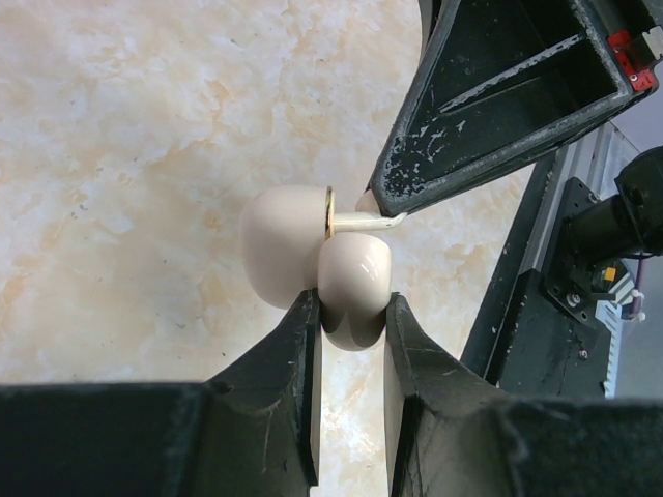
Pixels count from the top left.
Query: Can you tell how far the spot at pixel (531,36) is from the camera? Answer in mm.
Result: 142 millimetres
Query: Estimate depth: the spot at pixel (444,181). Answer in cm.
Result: 13.6 centimetres
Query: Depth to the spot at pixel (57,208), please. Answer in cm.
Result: 25.8 centimetres
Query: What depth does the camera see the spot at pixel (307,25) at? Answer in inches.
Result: 16.7 inches
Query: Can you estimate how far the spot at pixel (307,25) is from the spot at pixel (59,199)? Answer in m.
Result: 0.280 metres
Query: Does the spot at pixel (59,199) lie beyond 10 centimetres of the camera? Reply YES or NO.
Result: YES
